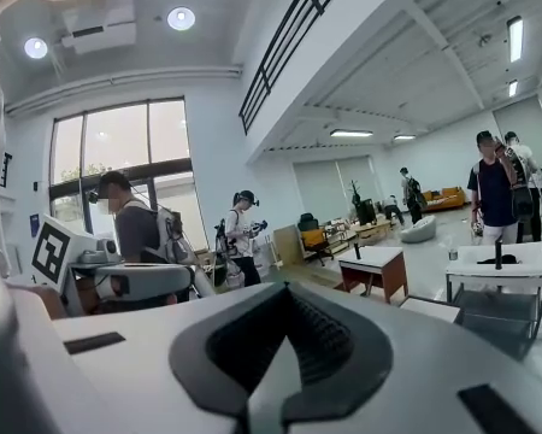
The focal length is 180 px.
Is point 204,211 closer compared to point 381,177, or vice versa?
point 204,211

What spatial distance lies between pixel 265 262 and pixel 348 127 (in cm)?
349.6

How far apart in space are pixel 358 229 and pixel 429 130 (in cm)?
384.4

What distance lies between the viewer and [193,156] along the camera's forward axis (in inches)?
151.18

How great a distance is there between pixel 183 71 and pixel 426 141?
7010 mm

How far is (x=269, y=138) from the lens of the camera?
2.96 metres

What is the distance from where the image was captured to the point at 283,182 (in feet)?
15.13

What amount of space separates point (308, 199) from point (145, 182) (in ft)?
13.51

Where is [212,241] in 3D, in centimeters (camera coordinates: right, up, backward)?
(-126.4, -54.3, -390.8)

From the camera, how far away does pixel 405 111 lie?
297.9 cm

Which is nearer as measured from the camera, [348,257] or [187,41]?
[348,257]

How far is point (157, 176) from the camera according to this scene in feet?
12.44

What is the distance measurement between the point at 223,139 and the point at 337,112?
8.739 feet

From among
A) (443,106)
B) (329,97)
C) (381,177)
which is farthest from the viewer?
(381,177)

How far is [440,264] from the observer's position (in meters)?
2.14

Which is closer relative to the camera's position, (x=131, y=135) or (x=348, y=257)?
(x=348, y=257)

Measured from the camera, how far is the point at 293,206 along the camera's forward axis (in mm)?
4659

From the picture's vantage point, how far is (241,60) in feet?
11.33

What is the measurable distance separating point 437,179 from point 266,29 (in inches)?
235.80

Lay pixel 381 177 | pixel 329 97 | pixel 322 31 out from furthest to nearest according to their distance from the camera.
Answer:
pixel 381 177 > pixel 329 97 > pixel 322 31

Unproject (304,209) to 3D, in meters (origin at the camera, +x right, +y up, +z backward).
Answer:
(0.890, 0.206, -4.838)

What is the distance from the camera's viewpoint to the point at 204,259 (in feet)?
11.31

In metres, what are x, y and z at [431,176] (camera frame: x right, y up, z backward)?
(4.959, 1.139, -4.286)
